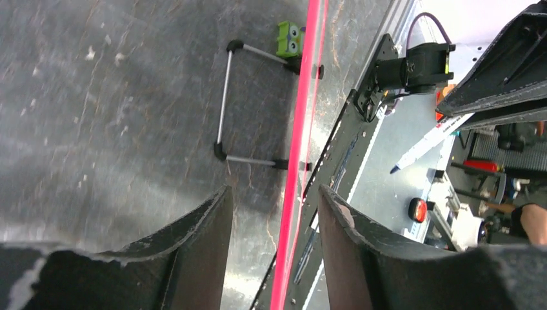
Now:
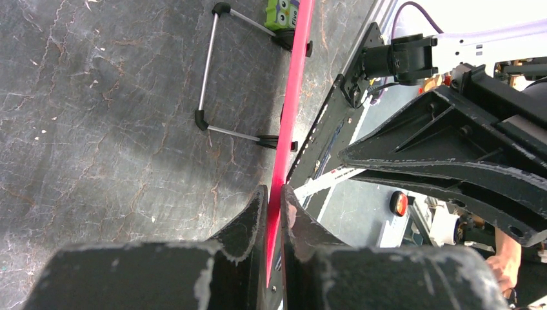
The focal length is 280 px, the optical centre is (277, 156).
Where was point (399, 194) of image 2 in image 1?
[418, 200]
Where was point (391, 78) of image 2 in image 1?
[404, 90]
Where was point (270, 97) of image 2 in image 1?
[284, 121]
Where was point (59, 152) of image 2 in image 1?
[98, 194]
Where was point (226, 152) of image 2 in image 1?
[244, 178]
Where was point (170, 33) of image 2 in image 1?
[189, 76]
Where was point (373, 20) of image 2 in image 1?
[386, 32]
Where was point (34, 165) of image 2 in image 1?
[78, 207]
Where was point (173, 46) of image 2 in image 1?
[192, 87]
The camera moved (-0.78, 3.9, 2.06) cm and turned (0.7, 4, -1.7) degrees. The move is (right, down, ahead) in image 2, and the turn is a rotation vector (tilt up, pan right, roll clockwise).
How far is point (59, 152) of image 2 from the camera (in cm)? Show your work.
In image 1: (98, 194)
Lens distortion: small
With the camera's turn undone = (98, 194) rotated by (-0.7, -4, 1.7) degrees = (68, 194)
Disparity in y = 194 - 152 = 42 px
Pixels from centre = 194 - 156 = 38 px
Depth = (focal length * move down - pixels from centre * move ahead) / disparity = (280 * 3.9 - 38 * 2.06) / 42 = (1092 - 78.28) / 42 = 1013.72 / 42 = 24.1 cm
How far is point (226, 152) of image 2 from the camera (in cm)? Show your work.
In image 1: (244, 178)
Lens distortion: small
With the camera's turn undone = (244, 178) rotated by (-0.7, -4, 1.7) degrees = (223, 180)
Disparity in y = 180 - 152 = 28 px
Pixels from centre = 180 - 156 = 24 px
Depth = (focal length * move down - pixels from centre * move ahead) / disparity = (280 * 3.9 - 24 * 2.06) / 28 = (1092 - 49.44) / 28 = 1042.56 / 28 = 37.2 cm
